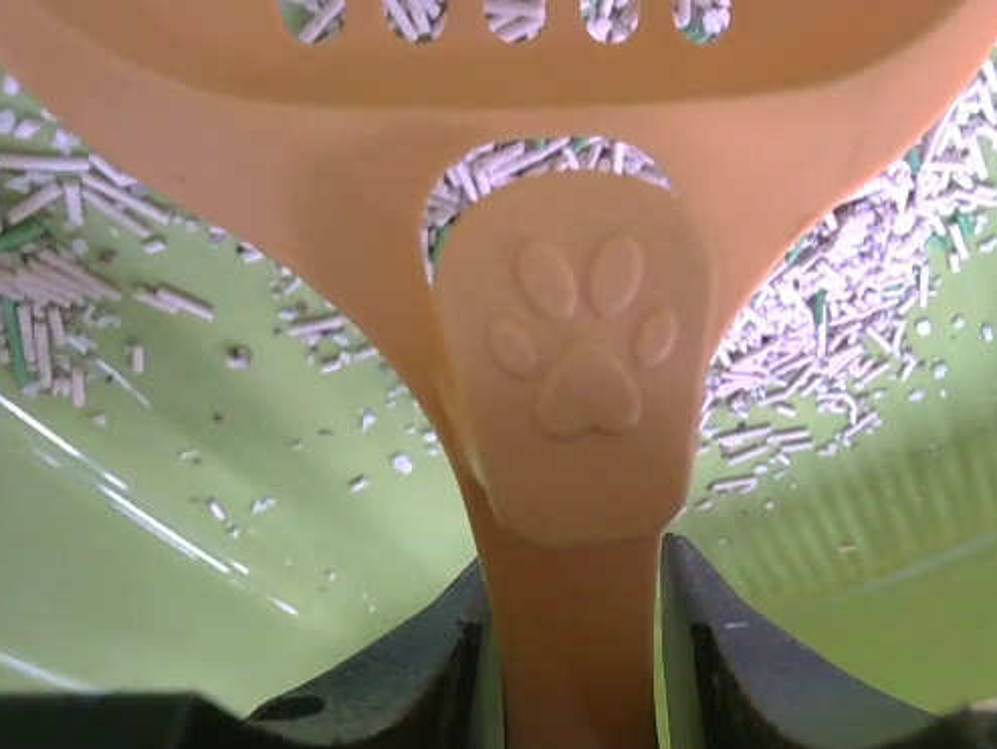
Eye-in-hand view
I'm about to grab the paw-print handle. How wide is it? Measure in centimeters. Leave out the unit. 2.8
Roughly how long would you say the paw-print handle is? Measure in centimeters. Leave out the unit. 4.3
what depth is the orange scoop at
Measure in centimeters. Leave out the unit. 8.5
